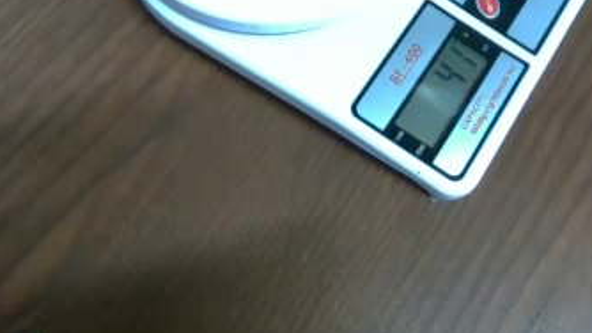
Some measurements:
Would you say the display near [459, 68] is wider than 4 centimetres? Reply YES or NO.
NO
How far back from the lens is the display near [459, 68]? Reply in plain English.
Roughly 25.3 centimetres.
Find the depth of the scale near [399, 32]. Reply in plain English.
I'd estimate 25.4 centimetres.
